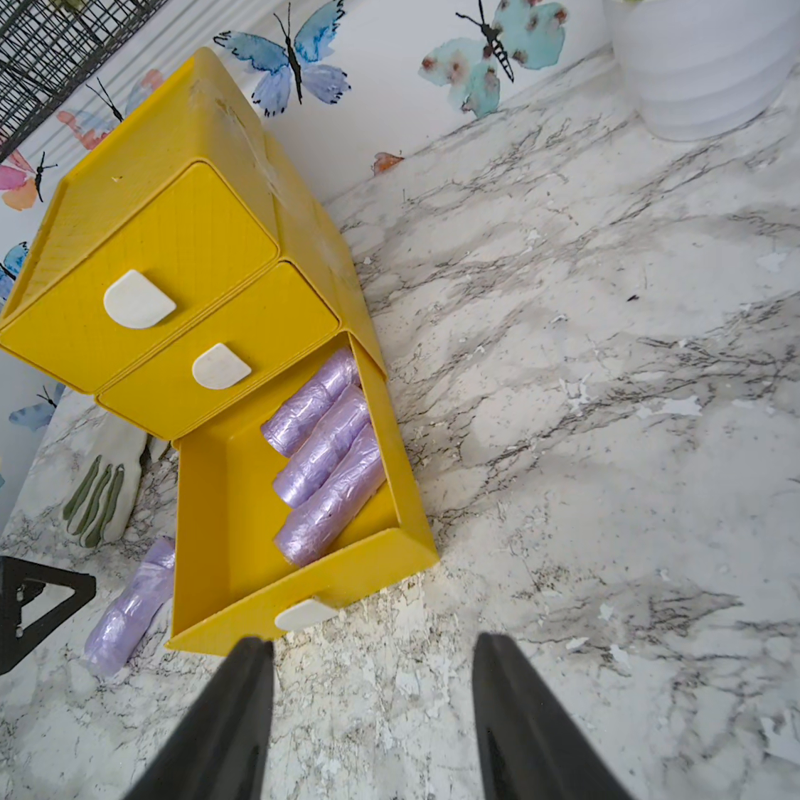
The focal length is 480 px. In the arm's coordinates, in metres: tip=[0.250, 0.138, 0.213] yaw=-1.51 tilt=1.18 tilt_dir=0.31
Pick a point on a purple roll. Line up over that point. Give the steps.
Purple roll: at (325, 515)
Spot straight below the gripper: (576, 741)
Error right in the image ≈ -0.132 m
Error up in the image ≈ 0.125 m
Image right, in the arm's axes = (cos(yaw), sin(yaw)) = (cos(-1.51), sin(-1.51)) = (0.061, -0.998)
Image up, in the arm's axes = (-sin(yaw), cos(yaw)) = (0.998, 0.061)
Move = error right * image right + error up * image up = -0.132 * (0.061, -0.998) + 0.125 * (0.998, 0.061) = (0.117, 0.139) m
Goal = tip + move = (0.250, 0.138) + (0.117, 0.139) = (0.367, 0.277) m
Distance to move = sqrt(0.117^2 + 0.139^2) = 0.182 m
Lined up to begin with (within 0.02 m)? 0.182 >= 0.02, so no
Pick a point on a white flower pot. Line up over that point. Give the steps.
White flower pot: at (705, 44)
Spot straight below the gripper: (576, 741)
Error right in the image ≈ 0.182 m
Error up in the image ≈ 0.337 m
Image right, in the arm's axes = (cos(yaw), sin(yaw)) = (cos(-1.51), sin(-1.51)) = (0.061, -0.998)
Image up, in the arm's axes = (-sin(yaw), cos(yaw)) = (0.998, 0.061)
Move = error right * image right + error up * image up = 0.182 * (0.061, -0.998) + 0.337 * (0.998, 0.061) = (0.347, -0.161) m
Goal = tip + move = (0.250, 0.138) + (0.347, -0.161) = (0.597, -0.023) m
Distance to move = sqrt(0.347^2 + (-0.161)^2) = 0.383 m
Lined up to begin with (within 0.02 m)? 0.383 >= 0.02, so no
